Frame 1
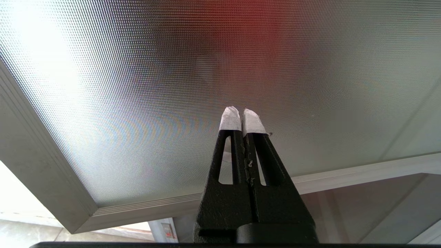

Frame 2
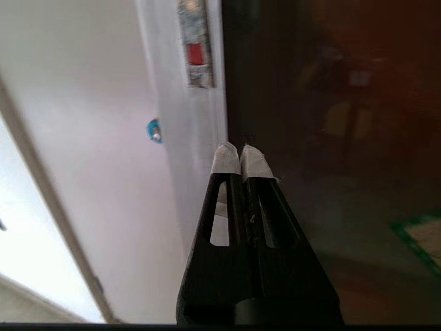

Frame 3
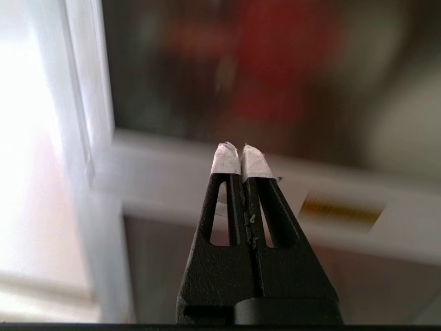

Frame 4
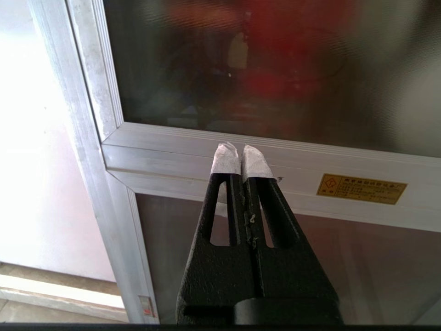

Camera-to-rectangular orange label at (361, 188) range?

Measured from the camera, the rectangular orange label at (361, 188) is 351 mm away.

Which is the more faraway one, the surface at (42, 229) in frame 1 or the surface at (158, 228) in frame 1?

Comparing the surface at (42, 229) in frame 1 with the surface at (158, 228) in frame 1, the object at greater depth is the surface at (42, 229) in frame 1.

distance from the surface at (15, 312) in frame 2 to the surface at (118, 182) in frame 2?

A straight line from the surface at (15, 312) in frame 2 to the surface at (118, 182) in frame 2 would be 1430 mm long.

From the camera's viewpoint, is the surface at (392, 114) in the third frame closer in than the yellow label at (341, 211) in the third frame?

Yes

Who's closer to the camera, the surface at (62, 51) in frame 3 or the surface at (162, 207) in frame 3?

Looking at the surface at (62, 51) in frame 3 and the surface at (162, 207) in frame 3, what sits nearer the lens is the surface at (62, 51) in frame 3.

